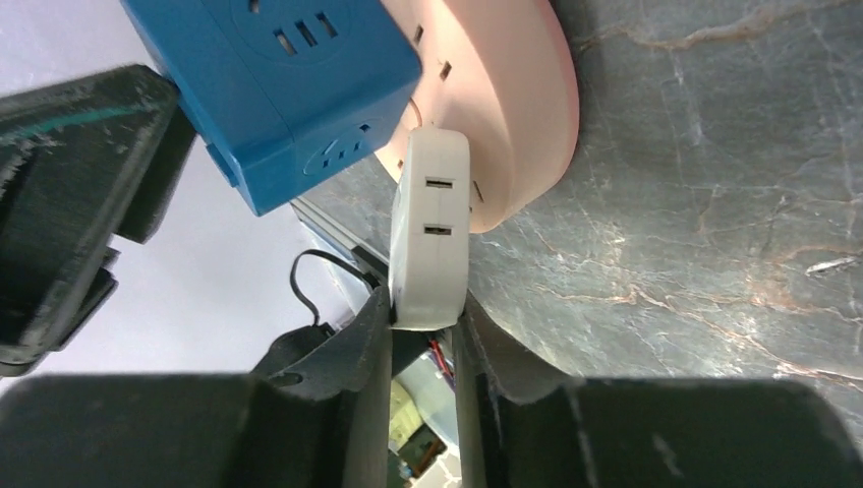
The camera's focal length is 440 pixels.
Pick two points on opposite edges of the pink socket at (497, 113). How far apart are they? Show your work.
True size ≈ 5.2 cm
Edge pixels: (413, 93), (577, 132)
Size in the image = √((577 − 413)² + (132 − 93)²) = 169 px
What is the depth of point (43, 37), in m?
0.409
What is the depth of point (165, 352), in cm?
59.7
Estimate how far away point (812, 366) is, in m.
0.120
